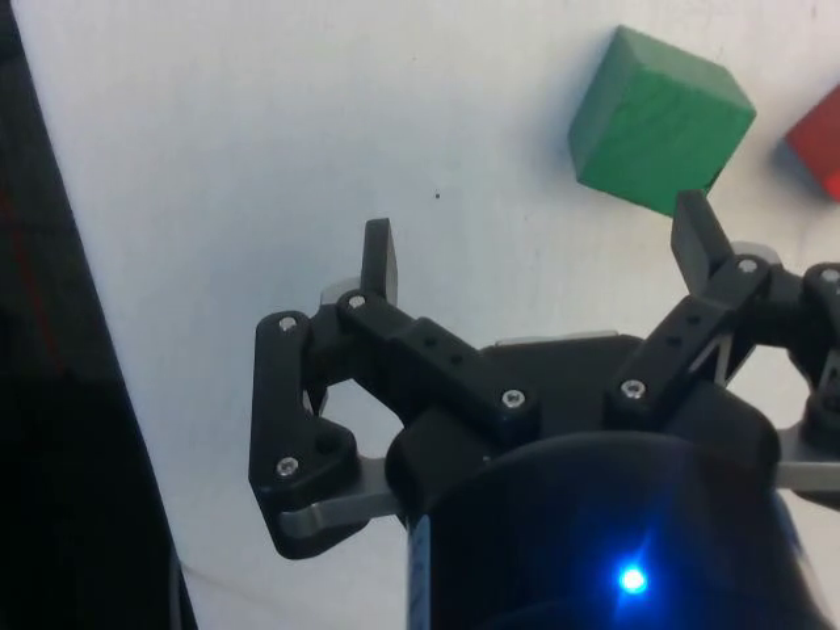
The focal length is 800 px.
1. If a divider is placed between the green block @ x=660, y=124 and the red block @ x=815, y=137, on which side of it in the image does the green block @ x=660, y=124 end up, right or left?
left
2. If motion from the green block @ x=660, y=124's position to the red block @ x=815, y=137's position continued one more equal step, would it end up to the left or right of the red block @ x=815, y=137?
right
